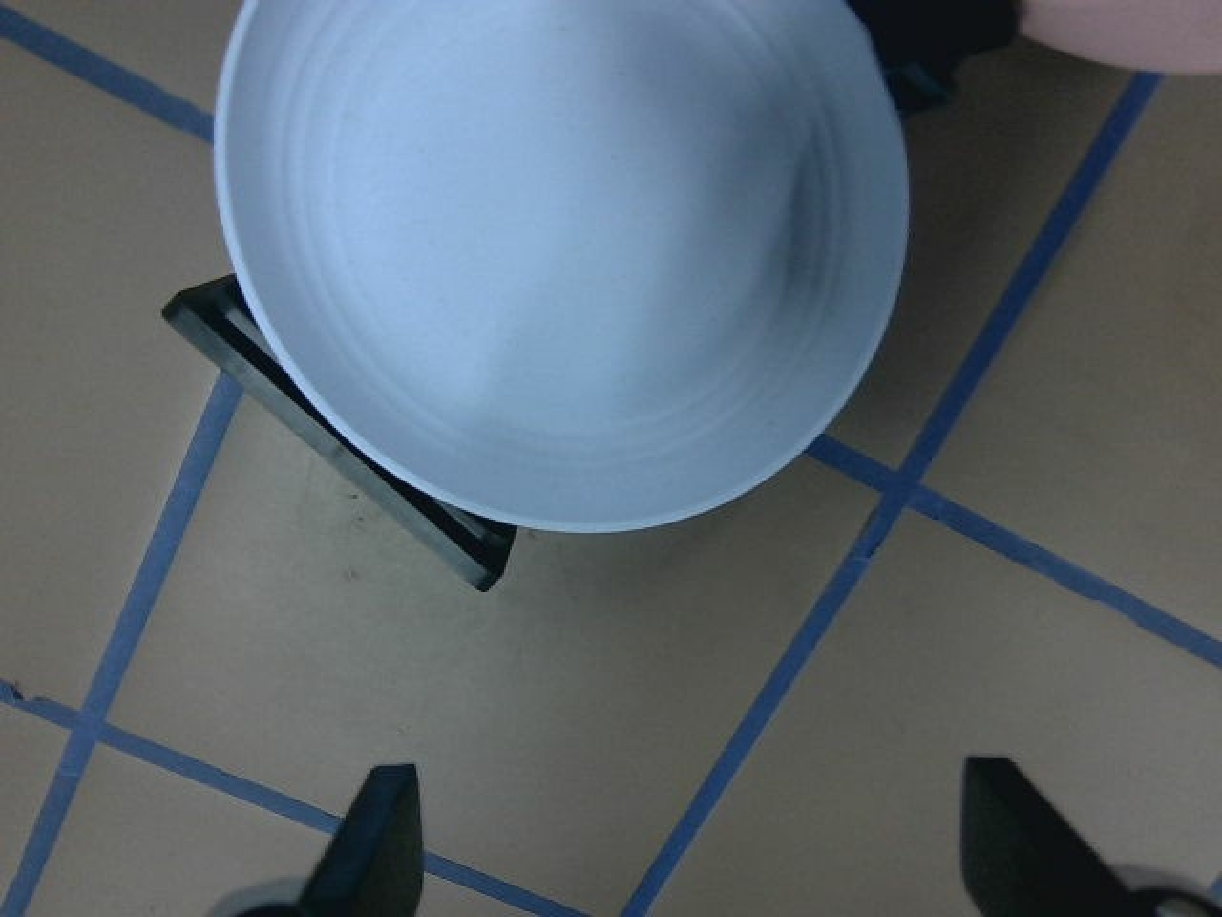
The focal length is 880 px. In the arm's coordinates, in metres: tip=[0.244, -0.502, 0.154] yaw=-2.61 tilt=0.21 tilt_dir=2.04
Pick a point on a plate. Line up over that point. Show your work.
Plate: pixel (569, 249)
Going straight down, the gripper lands at: (661, 527)
Error right in the image ~ -0.028 m
Error up in the image ~ 0.080 m
Image right, in the arm's axes = (cos(yaw), sin(yaw)) = (cos(-2.61), sin(-2.61)) = (-0.862, -0.507)
Image up, in the arm's axes = (-sin(yaw), cos(yaw)) = (0.507, -0.862)
Move = error right * image right + error up * image up = -0.028 * (-0.862, -0.507) + 0.080 * (0.507, -0.862) = (0.065, -0.055) m
Target = tip + move = (0.244, -0.502) + (0.065, -0.055) = (0.309, -0.557) m
Length of the move = sqrt(0.065**2 + (-0.055)**2) = 0.085 m
Lined up to begin with (within 0.02 m)? 0.085 >= 0.02, so no
